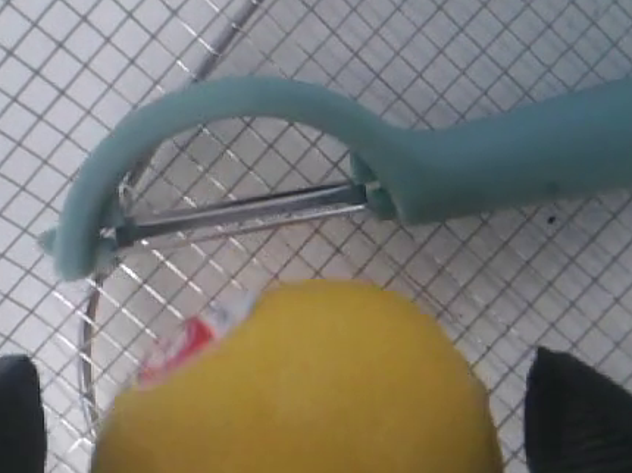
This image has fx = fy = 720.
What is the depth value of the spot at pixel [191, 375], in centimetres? 10.2 cm.
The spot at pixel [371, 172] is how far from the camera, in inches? 5.8 in.
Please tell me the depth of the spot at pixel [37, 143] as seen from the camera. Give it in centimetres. 14.9 cm.
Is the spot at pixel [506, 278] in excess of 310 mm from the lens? No.
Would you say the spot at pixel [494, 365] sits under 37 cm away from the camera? Yes.
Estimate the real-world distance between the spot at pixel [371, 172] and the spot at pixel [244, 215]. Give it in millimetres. 29 mm.
